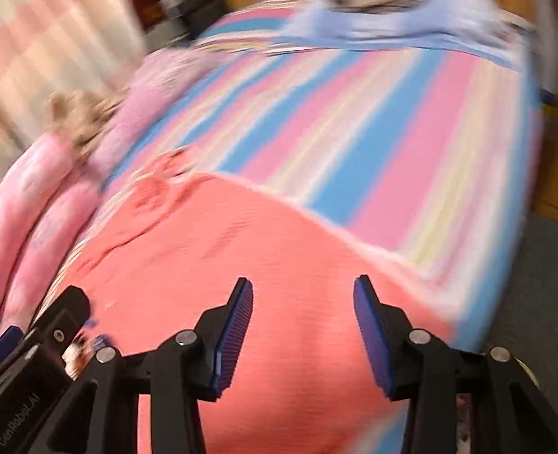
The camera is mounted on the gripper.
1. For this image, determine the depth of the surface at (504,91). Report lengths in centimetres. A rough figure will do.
About 32cm
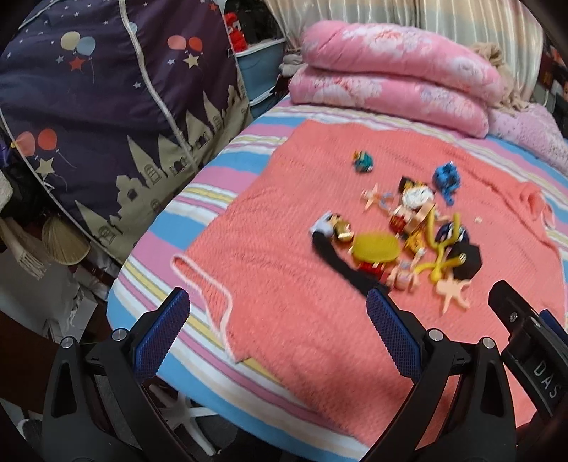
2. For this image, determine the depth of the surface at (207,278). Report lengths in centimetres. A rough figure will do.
About 34cm
